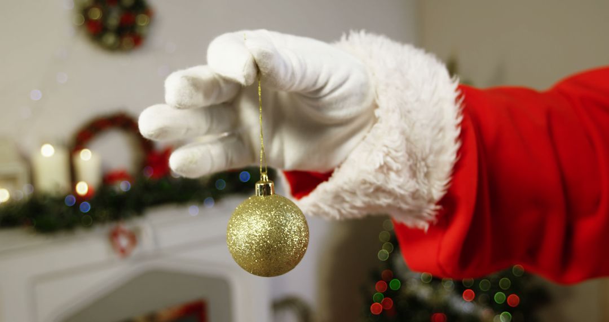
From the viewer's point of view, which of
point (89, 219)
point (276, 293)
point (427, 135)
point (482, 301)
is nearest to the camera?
point (427, 135)

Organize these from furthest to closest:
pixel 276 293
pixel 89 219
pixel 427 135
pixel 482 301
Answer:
1. pixel 276 293
2. pixel 482 301
3. pixel 89 219
4. pixel 427 135

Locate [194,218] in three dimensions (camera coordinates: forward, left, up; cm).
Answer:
(179, 45, -23)

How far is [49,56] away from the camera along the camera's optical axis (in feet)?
5.47

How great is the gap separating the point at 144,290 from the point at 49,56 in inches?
38.1

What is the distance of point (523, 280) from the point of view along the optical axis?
179cm

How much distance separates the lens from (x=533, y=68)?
179cm

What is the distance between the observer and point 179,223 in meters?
1.76

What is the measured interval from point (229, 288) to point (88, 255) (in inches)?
25.4

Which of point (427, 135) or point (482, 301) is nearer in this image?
point (427, 135)

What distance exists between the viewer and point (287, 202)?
368 millimetres

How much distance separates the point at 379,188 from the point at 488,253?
0.19m

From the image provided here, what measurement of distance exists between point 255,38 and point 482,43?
192cm

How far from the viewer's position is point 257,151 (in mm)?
501

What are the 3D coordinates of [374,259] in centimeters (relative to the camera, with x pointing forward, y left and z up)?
(254, -40, -57)

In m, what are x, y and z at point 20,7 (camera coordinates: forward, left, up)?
(1.58, 1.03, 0.56)

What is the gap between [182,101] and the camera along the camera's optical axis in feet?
1.16

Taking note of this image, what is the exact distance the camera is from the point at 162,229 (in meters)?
1.71

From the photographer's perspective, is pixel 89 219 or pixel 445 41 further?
pixel 445 41

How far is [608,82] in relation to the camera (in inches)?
25.0

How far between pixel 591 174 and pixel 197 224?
4.89 ft

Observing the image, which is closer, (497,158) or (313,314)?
(497,158)

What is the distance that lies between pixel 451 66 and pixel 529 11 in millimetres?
379
